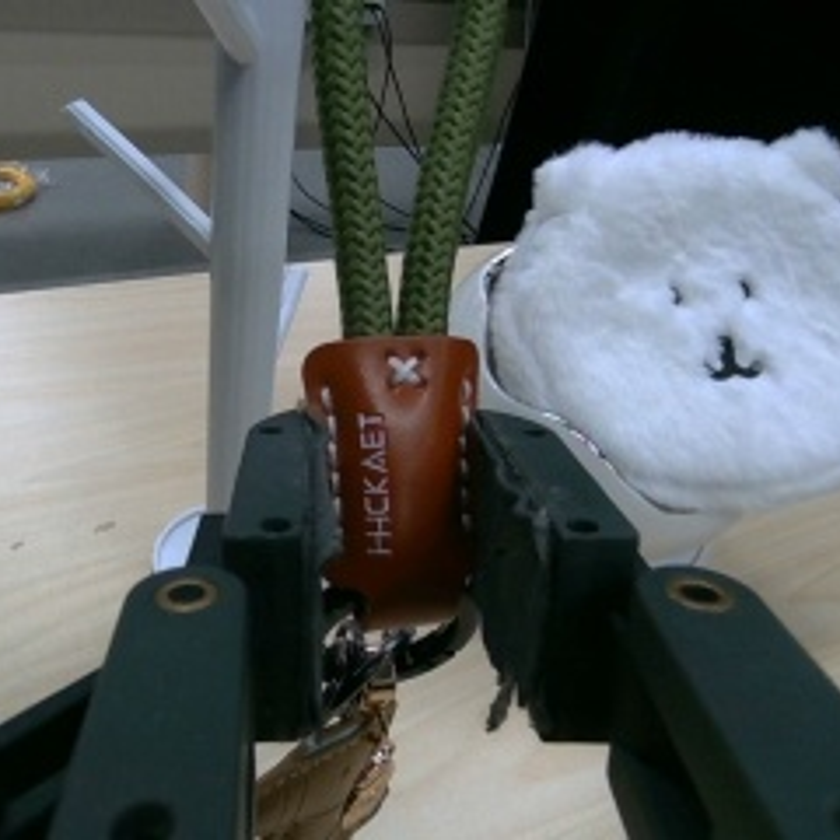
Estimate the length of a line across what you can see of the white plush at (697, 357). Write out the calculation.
Actual size ≈ 12.6 cm
Endpoints: (692, 133), (701, 508)
Size in pixels = √((701 - 692)² + (508 - 133)²) = 375 px
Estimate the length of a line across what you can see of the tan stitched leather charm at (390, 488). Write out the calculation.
Actual size ≈ 3.3 cm
Endpoints: (390, 337), (390, 624)
Size in pixels = 624 - 337 = 287 px
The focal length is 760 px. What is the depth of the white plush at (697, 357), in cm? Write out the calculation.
Depth = focal length × actual size / size in pixels = 760 × 12.6 / 375 = 25.5 cm
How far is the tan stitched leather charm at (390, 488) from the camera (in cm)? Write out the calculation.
Depth = focal length × actual size / size in pixels = 760 × 3.3 / 287 = 8.7 cm
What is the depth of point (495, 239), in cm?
157.1
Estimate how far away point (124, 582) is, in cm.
28.1
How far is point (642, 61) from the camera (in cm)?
122.6
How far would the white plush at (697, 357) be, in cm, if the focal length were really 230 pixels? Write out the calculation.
Depth = focal length × actual size / size in pixels = 230 × 12.6 / 375 = 7.7 cm
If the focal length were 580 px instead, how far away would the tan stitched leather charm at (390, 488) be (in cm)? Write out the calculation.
Depth = focal length × actual size / size in pixels = 580 × 3.3 / 287 = 6.7 cm
